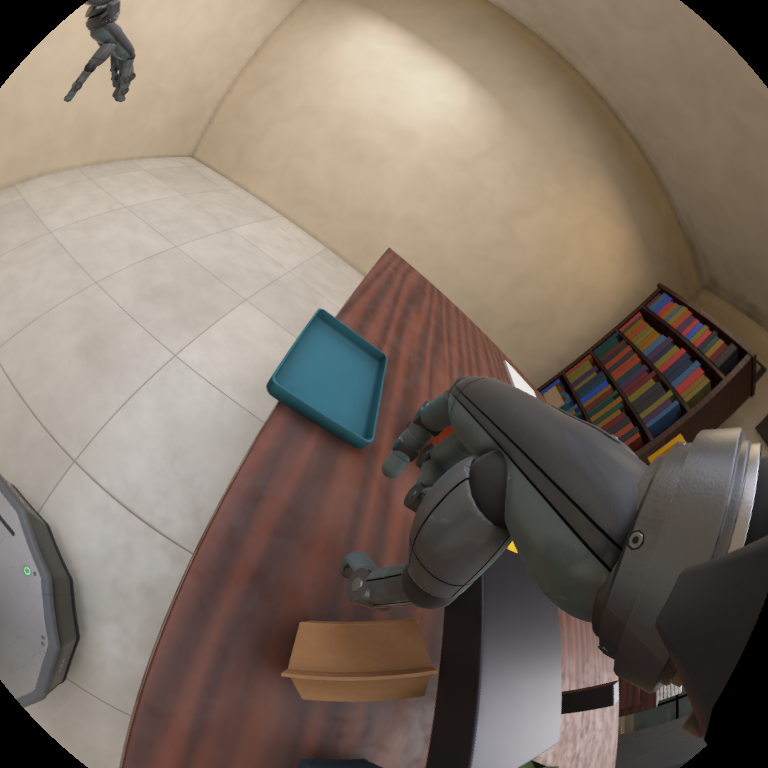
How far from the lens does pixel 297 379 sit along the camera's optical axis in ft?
1.064

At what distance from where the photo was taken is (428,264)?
2629 millimetres

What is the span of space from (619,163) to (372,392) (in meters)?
3.365

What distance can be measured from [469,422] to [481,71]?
314.9cm

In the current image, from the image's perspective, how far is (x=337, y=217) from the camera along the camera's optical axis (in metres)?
2.458

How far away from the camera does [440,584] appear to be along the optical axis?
0.284ft

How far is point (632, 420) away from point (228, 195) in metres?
4.226

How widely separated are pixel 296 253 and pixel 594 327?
3165mm

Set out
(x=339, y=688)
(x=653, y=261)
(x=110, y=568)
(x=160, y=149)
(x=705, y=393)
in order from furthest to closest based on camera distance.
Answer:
1. (x=653, y=261)
2. (x=160, y=149)
3. (x=705, y=393)
4. (x=110, y=568)
5. (x=339, y=688)

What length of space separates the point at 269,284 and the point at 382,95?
80.50 inches

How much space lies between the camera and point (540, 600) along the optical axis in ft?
0.517

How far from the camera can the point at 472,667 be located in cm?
9.8

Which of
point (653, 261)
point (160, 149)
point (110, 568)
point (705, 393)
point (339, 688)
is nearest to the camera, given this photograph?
point (339, 688)

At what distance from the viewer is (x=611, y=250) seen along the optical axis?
213.6 cm

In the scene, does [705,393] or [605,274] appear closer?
[705,393]

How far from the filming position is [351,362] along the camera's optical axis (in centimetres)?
41.4

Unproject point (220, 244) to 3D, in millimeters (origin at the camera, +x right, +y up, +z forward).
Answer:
(-1087, 927, 1579)

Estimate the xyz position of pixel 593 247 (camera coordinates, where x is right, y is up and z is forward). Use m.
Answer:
(2.099, 1.368, 2.177)

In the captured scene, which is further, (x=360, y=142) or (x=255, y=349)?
(x=360, y=142)

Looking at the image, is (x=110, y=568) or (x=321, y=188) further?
(x=321, y=188)

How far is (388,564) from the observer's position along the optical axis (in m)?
0.252

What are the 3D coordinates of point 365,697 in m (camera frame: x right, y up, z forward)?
(-0.011, -0.191, 0.104)

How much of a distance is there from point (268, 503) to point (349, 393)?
184 millimetres
